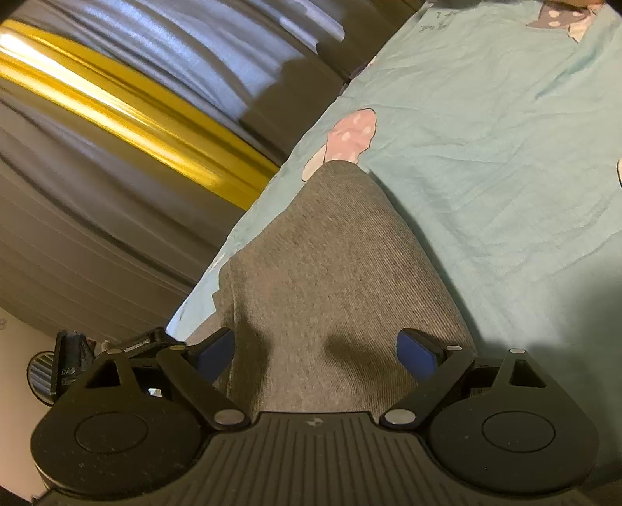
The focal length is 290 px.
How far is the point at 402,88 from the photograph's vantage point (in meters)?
0.295

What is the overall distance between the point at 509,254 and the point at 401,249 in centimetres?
6.8

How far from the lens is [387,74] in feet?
1.122

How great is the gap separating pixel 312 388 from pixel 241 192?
114.7 centimetres

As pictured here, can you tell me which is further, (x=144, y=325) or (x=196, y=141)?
(x=144, y=325)

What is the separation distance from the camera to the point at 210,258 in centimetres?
128.7

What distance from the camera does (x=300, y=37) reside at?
0.899m

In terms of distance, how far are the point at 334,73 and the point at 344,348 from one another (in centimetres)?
116.9

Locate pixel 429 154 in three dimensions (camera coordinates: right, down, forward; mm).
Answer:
(97, -96, 222)

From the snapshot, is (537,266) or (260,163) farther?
(260,163)

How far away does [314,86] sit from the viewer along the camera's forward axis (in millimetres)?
1018

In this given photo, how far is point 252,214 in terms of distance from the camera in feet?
1.770

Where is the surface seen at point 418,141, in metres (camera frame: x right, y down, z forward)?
(0.095, -0.116, 0.239)

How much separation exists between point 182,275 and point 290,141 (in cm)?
79.9

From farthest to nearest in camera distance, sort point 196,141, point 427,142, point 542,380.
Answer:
point 196,141
point 427,142
point 542,380

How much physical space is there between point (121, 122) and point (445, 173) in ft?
4.167

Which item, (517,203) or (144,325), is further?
(144,325)

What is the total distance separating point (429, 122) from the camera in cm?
23.5

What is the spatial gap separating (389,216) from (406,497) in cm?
18.0

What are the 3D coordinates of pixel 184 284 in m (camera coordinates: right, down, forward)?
(-0.651, 0.092, 1.315)

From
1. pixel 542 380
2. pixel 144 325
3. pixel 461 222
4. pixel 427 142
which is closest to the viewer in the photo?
pixel 542 380

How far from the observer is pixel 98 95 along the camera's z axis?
0.762 metres

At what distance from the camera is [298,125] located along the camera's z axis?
1.111m
